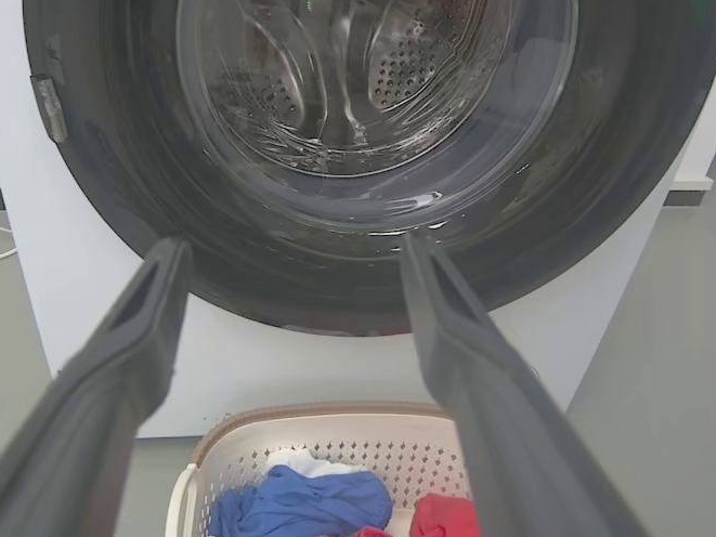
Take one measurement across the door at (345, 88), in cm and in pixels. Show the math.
Actual size ≈ 48.9 cm
Edges: (33, 88), (710, 88)
Size in the image = 710 − 33 = 677 px
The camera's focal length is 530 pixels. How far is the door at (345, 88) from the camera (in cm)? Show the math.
Distance from the camera = focal length × actual size / size in the image = 530 × 48.9 / 677 = 38.3 cm
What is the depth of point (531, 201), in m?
0.450
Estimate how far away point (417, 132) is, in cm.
49.8
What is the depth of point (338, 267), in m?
0.471
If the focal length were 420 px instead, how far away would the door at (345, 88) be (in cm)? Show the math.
Distance from the camera = focal length × actual size / size in the image = 420 × 48.9 / 677 = 30.3 cm
